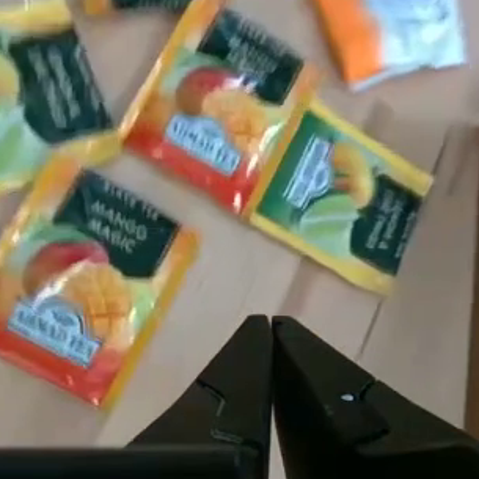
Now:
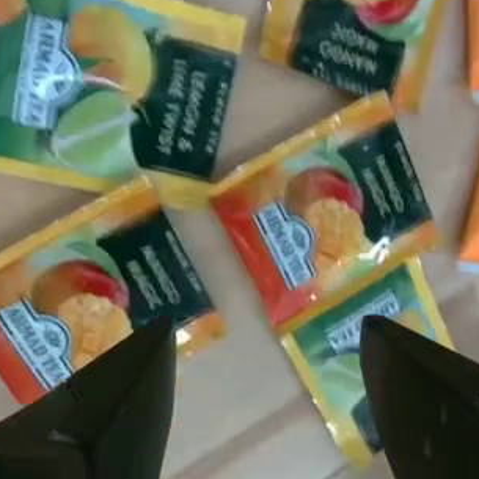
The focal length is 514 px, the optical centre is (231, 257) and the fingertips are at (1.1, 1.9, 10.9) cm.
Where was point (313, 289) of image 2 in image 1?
[249, 167]
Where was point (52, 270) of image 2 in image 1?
[30, 265]
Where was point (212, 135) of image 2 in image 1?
[92, 92]
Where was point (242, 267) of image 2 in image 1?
[182, 180]
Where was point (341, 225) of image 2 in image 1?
[236, 105]
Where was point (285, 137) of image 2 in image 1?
[152, 64]
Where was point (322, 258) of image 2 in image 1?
[239, 137]
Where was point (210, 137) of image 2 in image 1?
[91, 94]
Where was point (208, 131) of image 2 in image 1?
[86, 90]
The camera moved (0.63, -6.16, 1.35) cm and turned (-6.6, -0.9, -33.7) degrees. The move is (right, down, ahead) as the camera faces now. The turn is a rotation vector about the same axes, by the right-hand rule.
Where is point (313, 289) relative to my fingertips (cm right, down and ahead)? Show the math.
In image 1: (249, 167)
Lens distortion: small
With the camera's turn undone = (249, 167) rotated by (6.6, 0.9, 33.7) degrees = (323, 136)
Parallax in y = 136 − 289 = -153 px
Pixels from centre = 136 − 257 = -121 px
Depth = (focal length × move down − pixels from centre × move ahead) ÷ parallax = (514 × (-6.16) − (-121) × 1.35) ÷ (-153) = (-3166.24 − (-163.35)) ÷ (-153) = -3002.89 ÷ (-153) = 19.6 cm
Right of the camera = (x − centre x) × depth ÷ focal length = (313 − 231) × 19.6 ÷ 514 = 3.1 cm
Down from the camera = (y − centre y) × depth ÷ focal length = (289 − 257) × 19.6 ÷ 514 = 1.2 cm
Offset = (right, down, depth) − fingertips = (3.1, 1.2, 19.6) − (1.1, 1.9, 10.9) = (2.0, -0.7, 8.7) cm
Would closing now pinch that exact spot? no
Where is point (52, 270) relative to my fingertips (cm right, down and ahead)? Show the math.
In image 1: (30, 265)
Lens distortion: small
With the camera's turn undone = (30, 265) rotated by (6.6, 0.9, 33.7) degrees = (82, 97)
Parallax in y = 97 − 270 = -173 px
Pixels from centre = 97 − 257 = -160 px
Depth = (focal length × move down − pixels from centre × move ahead) ÷ parallax = (514 × (-6.16) − (-160) × 1.35) ÷ (-173) = (-3166.24 − (-216)) ÷ (-173) = -2950.24 ÷ (-173) = 17.1 cm
Right of the camera = (x − centre x) × depth ÷ focal length = (52 − 231) × 17.1 ÷ 514 = -6.0 cm
Down from the camera = (y − centre y) × depth ÷ focal length = (270 − 257) × 17.1 ÷ 514 = 0.4 cm
Offset = (right, down, depth) − fingertips = (-6.0, 0.4, 17.1) − (1.1, 1.9, 10.9) = (-7.1, -1.5, 6.2) cm
Would closing now pinch that exact spot? no
